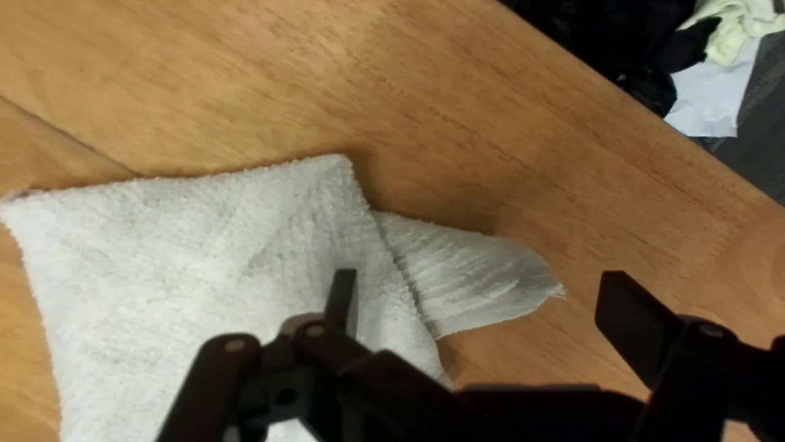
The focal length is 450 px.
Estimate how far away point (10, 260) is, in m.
0.217
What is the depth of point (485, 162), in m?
0.200
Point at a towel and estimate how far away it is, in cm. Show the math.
Location: (184, 270)
Edges: (42, 322), (543, 261)
Span in the image = sqrt((543 - 42)**2 + (322 - 261)**2) = 505 px
Actual span ~ 22.0 cm
Distance from the camera = focal length * actual span / span in the image = 450 * 22.0 / 505 = 19.6 cm
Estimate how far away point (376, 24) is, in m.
0.183
